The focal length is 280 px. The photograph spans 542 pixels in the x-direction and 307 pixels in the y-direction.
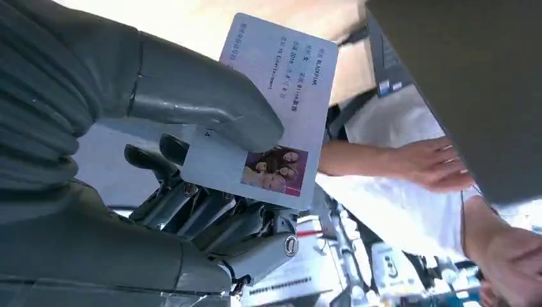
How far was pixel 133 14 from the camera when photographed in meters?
0.264

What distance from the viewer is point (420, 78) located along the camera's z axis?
0.773 ft

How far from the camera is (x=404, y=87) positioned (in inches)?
20.60

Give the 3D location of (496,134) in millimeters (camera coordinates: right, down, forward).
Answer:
(155, -14, 188)

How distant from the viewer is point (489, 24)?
0.229 meters

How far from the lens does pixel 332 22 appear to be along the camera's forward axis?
334 millimetres

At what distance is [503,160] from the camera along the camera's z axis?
0.588 feet

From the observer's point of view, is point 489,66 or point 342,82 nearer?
point 489,66

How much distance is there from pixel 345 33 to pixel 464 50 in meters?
0.160

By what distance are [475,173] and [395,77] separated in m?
0.343

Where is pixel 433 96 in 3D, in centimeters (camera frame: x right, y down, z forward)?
(13.1, -4.8, 22.3)

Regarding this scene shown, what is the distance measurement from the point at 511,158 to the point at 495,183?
20mm

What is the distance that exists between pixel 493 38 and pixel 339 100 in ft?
0.978

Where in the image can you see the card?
(303, 121)

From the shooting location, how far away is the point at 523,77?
0.197 m

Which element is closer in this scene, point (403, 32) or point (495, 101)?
point (495, 101)

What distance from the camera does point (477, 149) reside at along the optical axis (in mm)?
189

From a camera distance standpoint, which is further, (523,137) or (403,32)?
(403,32)
